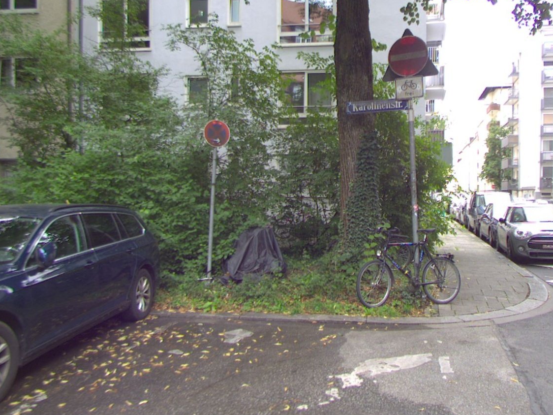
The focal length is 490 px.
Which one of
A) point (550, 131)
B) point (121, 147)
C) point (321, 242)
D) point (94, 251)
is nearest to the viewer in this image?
point (94, 251)

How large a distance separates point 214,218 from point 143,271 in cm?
150

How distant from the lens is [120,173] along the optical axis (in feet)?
28.6

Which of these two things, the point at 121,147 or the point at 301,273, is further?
the point at 121,147

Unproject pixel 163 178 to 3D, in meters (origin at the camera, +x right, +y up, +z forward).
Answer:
(-1.92, 0.48, 8.51)

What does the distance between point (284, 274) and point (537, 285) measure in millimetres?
4228

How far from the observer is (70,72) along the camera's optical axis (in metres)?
9.76

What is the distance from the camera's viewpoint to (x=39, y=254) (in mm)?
4384

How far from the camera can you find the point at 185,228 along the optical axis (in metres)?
8.08

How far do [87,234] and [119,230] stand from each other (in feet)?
2.00

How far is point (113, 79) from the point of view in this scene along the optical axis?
10778 millimetres

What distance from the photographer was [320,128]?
34.7 feet

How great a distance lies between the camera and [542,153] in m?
50.4

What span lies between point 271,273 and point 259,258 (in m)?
0.48

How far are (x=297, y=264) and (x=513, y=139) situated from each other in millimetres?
59002

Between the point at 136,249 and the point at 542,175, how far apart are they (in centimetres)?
5382

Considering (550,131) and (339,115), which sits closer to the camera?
(339,115)

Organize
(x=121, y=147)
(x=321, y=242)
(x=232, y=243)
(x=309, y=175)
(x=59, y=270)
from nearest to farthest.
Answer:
(x=59, y=270) → (x=232, y=243) → (x=121, y=147) → (x=309, y=175) → (x=321, y=242)

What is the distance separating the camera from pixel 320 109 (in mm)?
11482

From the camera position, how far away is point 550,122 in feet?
161

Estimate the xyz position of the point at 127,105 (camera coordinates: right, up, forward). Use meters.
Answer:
(-3.16, 2.10, 10.68)

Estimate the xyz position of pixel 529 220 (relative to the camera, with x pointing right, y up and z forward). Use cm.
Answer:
(637, -33, 1188)

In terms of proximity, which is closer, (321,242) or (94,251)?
(94,251)
